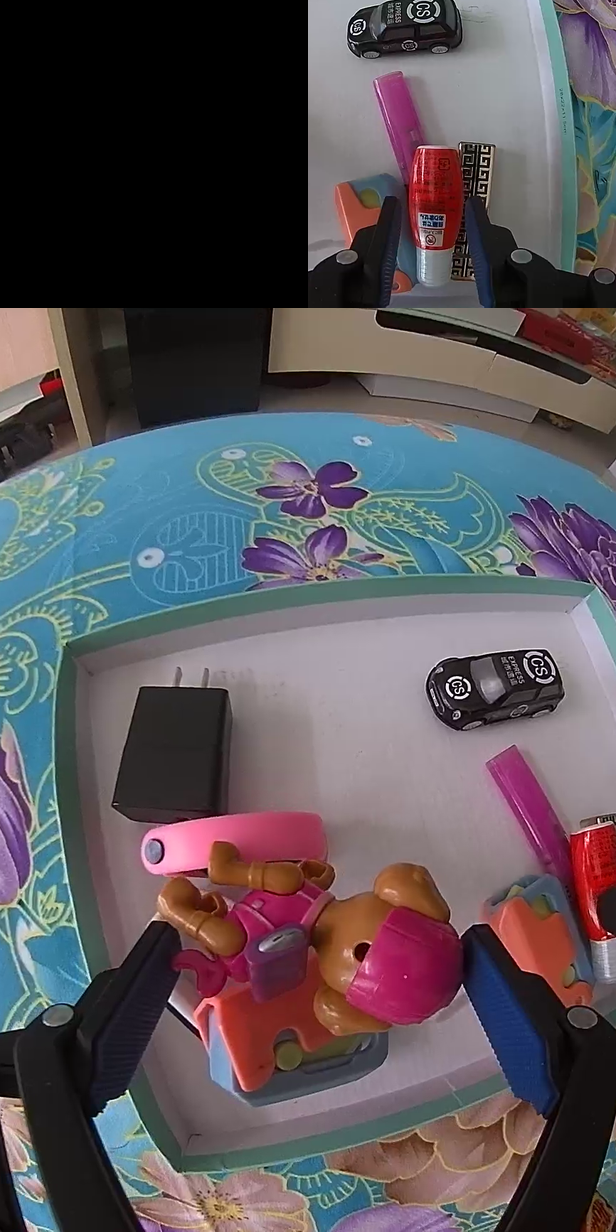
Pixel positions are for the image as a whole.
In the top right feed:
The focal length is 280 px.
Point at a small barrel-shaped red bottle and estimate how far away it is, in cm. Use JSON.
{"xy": [435, 194], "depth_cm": 13.2}
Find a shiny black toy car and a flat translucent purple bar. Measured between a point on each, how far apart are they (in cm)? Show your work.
Shiny black toy car: at (406, 27), depth ≈ 15.0 cm
Flat translucent purple bar: at (399, 116), depth ≈ 16.0 cm
Offset in the image plane ≈ 5.0 cm
Depth offset = 16.0 - 15.0 = 1.0 cm
Straight-line distance = sqrt(offset in the image plane^2 + depth offset^2) = sqrt(5.0^2 + 1.0^2) = 5.1 cm
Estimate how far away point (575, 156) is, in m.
0.135
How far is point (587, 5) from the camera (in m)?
0.173
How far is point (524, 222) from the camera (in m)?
0.159
